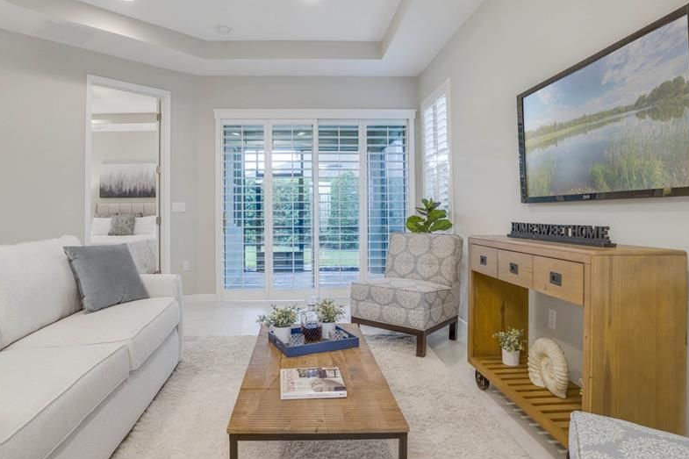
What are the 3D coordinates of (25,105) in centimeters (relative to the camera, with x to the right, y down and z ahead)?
(-288, -112, 329)

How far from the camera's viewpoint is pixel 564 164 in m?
2.29

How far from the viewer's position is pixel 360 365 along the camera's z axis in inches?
76.0

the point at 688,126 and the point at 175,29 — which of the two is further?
the point at 175,29

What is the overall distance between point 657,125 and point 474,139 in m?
1.81

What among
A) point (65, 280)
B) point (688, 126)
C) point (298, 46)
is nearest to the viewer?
point (688, 126)

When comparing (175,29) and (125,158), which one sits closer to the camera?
(175,29)

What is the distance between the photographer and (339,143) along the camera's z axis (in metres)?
4.82

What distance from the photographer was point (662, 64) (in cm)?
165

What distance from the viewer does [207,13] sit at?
11.3 feet

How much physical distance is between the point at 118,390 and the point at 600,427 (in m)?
1.82

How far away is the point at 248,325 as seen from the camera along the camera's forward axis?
3803mm

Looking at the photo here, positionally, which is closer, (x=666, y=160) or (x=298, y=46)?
(x=666, y=160)

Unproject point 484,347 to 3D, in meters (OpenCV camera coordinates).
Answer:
(0.87, 0.74, 2.67)

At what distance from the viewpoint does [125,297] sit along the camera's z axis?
2.44 meters

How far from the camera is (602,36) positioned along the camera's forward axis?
2.02 meters

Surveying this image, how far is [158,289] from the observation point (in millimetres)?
2668

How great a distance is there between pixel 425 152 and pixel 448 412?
3.12m

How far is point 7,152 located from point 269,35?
2.65 m

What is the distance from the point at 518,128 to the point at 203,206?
342 cm

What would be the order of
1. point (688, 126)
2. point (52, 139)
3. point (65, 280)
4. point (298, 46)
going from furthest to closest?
point (298, 46)
point (52, 139)
point (65, 280)
point (688, 126)

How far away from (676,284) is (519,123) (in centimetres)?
137

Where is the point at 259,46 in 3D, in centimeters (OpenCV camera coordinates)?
(-91, -194, 409)
